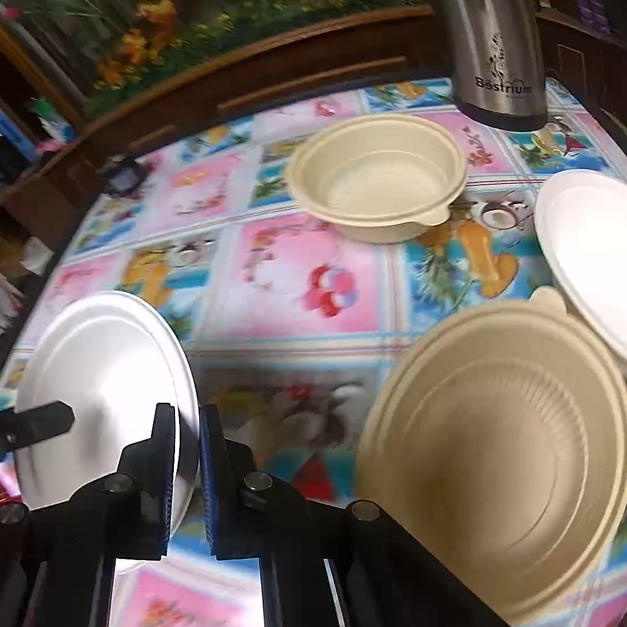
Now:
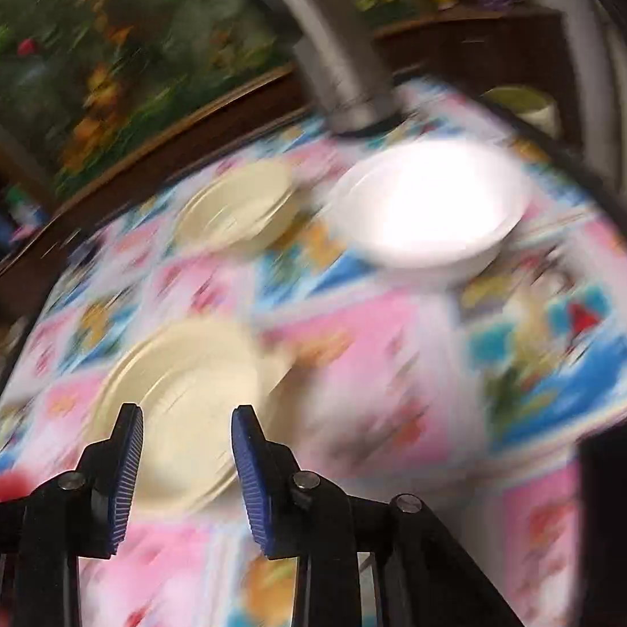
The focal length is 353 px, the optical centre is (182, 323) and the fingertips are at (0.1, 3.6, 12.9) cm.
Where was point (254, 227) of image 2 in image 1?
[423, 215]
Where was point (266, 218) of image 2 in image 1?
[438, 205]
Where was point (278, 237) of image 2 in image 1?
[430, 227]
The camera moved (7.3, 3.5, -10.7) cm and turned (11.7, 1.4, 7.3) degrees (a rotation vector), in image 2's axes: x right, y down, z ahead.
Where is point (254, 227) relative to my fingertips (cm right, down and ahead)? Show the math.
In image 1: (423, 215)
Lens distortion: too large to triangulate
Depth ≈ 28.8 cm
Right of the camera ≈ 6.1 cm
Down from the camera ≈ -8.1 cm
Offset = (right, down, depth) − fingertips = (6.1, -8.1, 28.8) − (0.1, 3.6, 12.9) = (6.0, -11.7, 15.9) cm
Would the fingertips close on that exact spot? no
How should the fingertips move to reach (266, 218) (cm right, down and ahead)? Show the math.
In image 1: (438, 205)
Lens distortion: too large to triangulate
Depth ≈ 28.5 cm
Right of the camera ≈ 7.1 cm
Down from the camera ≈ -8.9 cm
Offset = (right, down, depth) − fingertips = (7.1, -8.9, 28.5) − (0.1, 3.6, 12.9) = (7.0, -12.5, 15.6) cm
Would the fingertips close on that exact spot? no
